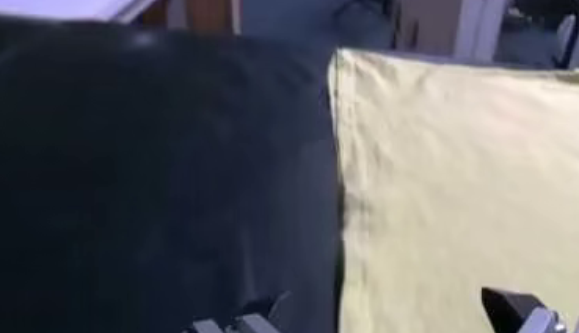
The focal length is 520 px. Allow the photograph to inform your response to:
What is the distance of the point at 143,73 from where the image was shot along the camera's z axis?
566 millimetres

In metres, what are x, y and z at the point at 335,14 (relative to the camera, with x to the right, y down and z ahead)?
(0.311, -1.001, 3.433)

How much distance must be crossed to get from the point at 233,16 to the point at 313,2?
2.63 meters

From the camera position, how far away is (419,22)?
1.55 metres

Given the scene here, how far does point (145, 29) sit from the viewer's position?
67.5 centimetres

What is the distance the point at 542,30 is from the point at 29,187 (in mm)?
3766

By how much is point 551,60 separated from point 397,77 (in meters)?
2.83

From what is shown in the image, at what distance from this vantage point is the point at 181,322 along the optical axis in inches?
11.48

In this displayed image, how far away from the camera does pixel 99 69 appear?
56.9 cm

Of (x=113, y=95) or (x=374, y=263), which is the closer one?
(x=374, y=263)

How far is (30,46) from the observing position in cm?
61.4

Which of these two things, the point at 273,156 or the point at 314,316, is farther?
the point at 273,156

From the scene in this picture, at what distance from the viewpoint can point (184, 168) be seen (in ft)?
1.39

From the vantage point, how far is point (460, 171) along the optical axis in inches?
16.83

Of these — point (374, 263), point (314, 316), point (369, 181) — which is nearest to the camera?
point (314, 316)

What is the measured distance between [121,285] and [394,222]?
18.2cm

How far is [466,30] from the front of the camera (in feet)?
4.04

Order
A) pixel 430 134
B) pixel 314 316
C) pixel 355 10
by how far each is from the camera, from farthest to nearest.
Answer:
1. pixel 355 10
2. pixel 430 134
3. pixel 314 316

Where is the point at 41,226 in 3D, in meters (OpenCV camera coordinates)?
(-0.157, 0.039, 0.358)

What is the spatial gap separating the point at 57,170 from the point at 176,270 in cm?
14.9

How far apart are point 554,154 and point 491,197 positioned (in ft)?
0.36

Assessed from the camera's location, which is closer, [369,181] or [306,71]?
[369,181]

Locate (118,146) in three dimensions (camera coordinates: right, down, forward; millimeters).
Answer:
(-137, -16, 446)
